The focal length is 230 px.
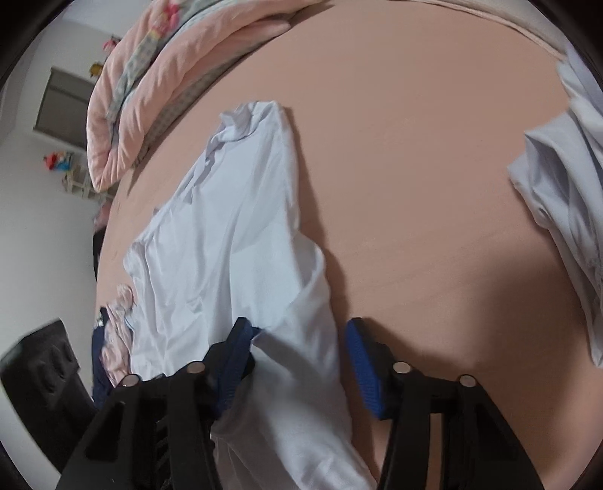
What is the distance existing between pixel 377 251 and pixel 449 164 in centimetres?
7.2

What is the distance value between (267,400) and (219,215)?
18.1 centimetres

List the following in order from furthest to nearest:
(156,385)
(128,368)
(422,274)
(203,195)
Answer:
(128,368)
(203,195)
(422,274)
(156,385)

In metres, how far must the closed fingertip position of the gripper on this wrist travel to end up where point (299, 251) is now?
0.042

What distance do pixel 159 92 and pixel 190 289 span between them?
0.553 metres

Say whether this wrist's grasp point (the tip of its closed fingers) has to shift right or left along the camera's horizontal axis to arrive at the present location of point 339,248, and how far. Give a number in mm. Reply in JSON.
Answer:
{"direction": "right", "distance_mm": 23}

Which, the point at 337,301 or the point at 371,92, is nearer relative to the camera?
the point at 337,301

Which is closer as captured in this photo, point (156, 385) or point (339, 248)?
point (156, 385)

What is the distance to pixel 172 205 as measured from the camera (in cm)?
31.7

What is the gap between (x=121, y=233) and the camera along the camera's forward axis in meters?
0.598

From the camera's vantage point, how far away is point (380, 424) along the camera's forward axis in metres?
0.098

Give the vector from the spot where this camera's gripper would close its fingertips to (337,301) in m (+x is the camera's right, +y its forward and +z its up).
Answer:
(0.021, 0.004, 0.013)

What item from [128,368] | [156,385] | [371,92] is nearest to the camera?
[156,385]

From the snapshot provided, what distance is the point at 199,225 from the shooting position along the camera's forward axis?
0.798ft

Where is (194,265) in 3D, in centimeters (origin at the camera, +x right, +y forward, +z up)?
(-11.3, 22.9, -0.5)

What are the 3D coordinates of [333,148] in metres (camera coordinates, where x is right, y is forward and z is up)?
(0.026, 0.163, 0.088)

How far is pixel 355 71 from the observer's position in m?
0.172

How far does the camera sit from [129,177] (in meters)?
0.825

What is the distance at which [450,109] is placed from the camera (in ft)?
0.367

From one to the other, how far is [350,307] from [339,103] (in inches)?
6.87

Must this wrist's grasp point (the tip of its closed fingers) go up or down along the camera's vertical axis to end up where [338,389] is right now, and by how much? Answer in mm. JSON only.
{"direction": "down", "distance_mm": 30}

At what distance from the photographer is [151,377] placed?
0.760ft

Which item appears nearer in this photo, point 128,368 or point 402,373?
point 402,373

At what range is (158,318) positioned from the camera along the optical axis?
0.840 feet

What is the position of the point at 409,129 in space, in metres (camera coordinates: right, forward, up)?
(0.076, 0.129, 0.092)

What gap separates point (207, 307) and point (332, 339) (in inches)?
4.46

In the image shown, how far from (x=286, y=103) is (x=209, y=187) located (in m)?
0.135
